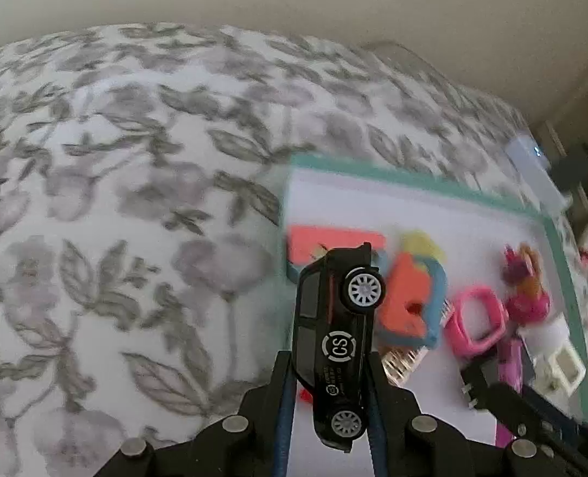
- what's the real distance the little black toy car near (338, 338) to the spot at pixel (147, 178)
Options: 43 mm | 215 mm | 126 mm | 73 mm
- 215 mm
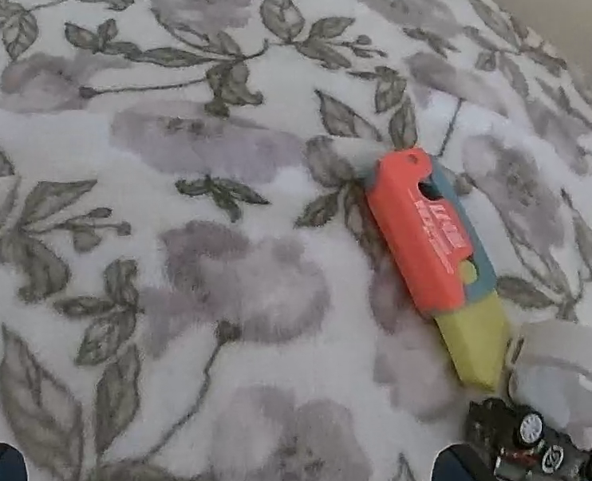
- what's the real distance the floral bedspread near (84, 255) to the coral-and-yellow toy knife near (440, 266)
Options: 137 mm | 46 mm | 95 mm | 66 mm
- 137 mm
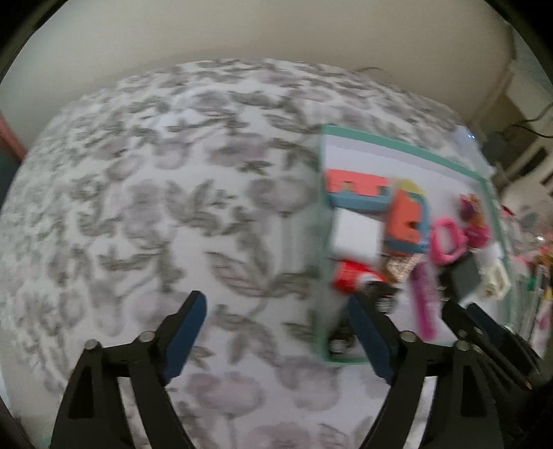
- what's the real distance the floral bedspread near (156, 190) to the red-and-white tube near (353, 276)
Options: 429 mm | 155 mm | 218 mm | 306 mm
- 218 mm
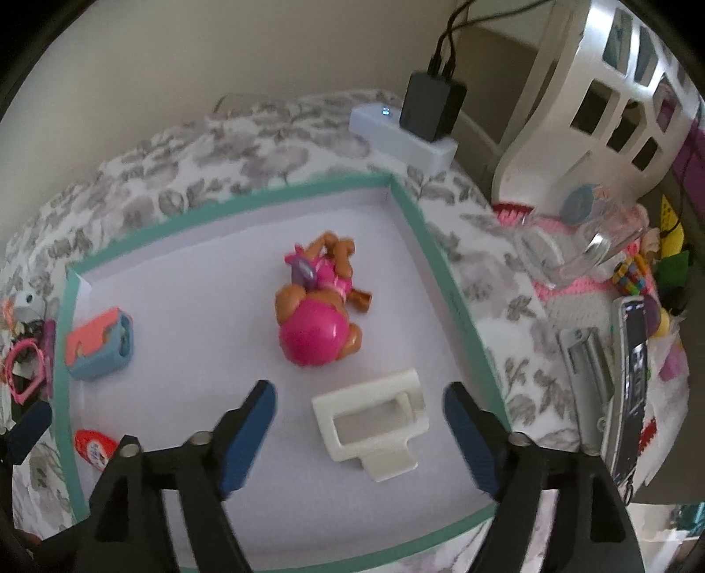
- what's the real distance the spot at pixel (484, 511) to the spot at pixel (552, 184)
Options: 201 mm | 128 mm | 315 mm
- 315 mm
